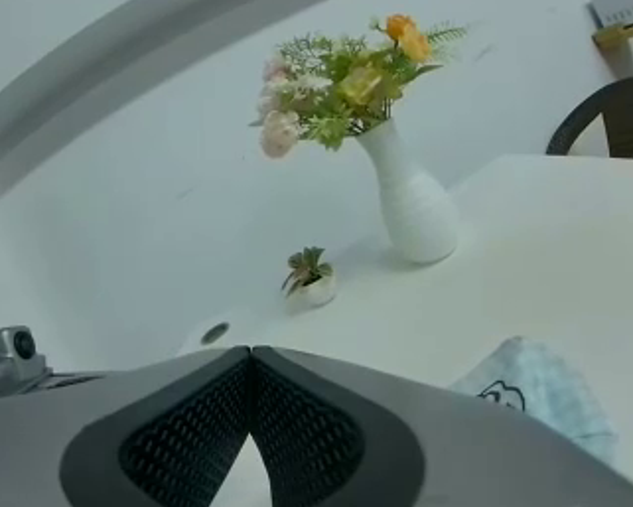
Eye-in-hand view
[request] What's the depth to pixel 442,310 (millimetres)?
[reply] 330 mm
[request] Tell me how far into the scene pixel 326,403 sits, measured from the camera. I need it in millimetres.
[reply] 76 mm
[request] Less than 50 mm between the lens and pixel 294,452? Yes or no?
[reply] no
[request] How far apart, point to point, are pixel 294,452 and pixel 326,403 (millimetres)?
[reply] 26 mm
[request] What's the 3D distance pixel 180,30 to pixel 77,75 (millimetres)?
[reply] 296 mm
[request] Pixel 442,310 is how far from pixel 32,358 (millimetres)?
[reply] 363 mm
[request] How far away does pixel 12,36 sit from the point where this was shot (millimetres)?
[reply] 326 mm
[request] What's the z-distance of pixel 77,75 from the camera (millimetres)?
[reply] 505 mm
